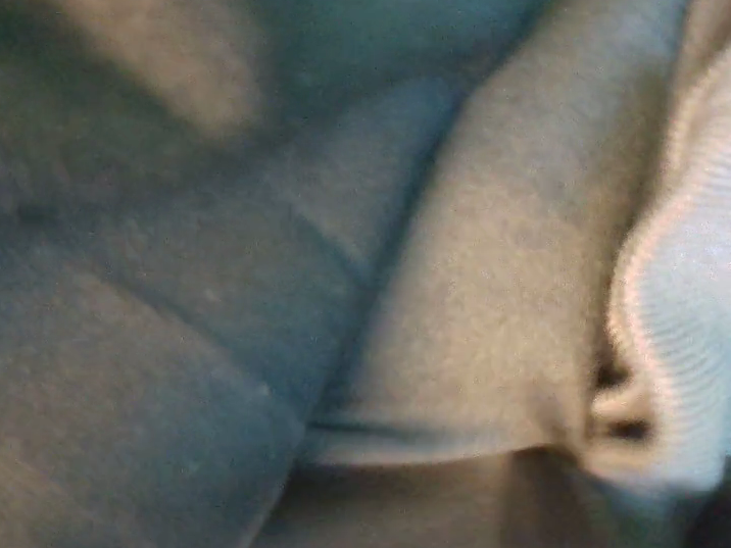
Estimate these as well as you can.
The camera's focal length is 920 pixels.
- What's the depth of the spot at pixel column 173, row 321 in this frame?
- about 8.2 centimetres
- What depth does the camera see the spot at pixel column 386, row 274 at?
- about 9.5 centimetres
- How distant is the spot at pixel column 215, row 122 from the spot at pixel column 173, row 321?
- about 1.8 centimetres
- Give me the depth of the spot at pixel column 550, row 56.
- about 9.8 centimetres
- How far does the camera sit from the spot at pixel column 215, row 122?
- about 8.3 centimetres
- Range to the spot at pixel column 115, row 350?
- about 7.9 centimetres
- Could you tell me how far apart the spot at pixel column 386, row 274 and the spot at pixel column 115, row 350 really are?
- about 2.9 centimetres
